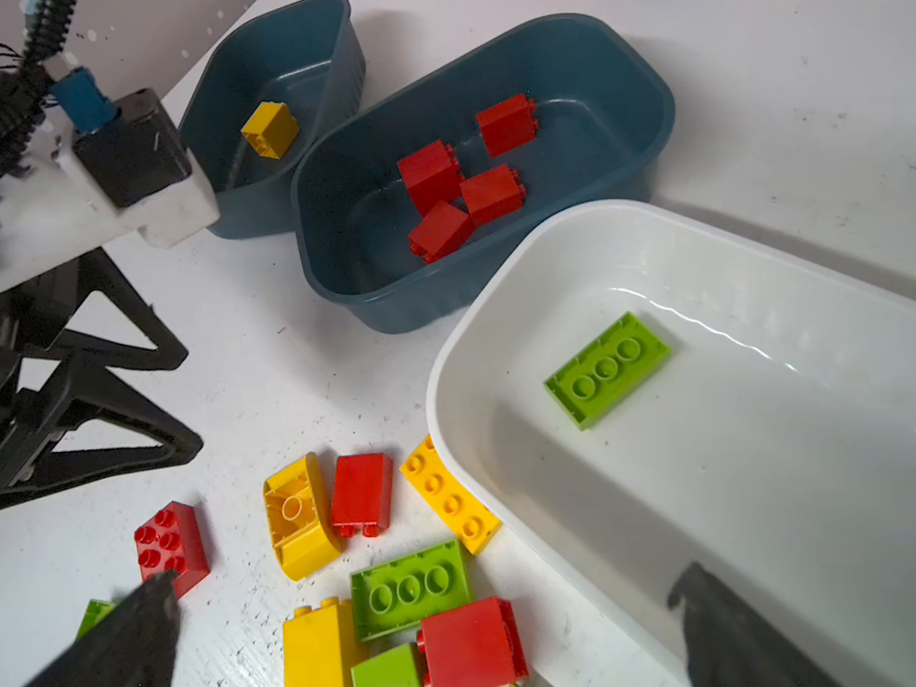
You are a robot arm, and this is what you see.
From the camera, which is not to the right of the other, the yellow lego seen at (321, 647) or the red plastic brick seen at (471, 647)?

The yellow lego

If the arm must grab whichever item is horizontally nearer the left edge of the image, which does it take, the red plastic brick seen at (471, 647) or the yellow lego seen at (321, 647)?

The yellow lego

